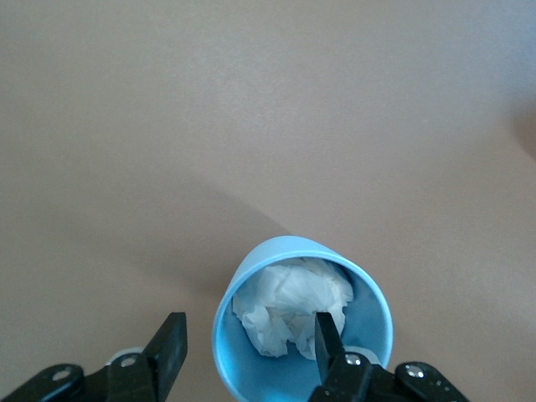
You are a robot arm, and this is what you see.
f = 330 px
fingers -> the cup at (285, 378): lateral, vertical, depth in cm?
1.8 to the right, 3.2 down, 0.6 forward
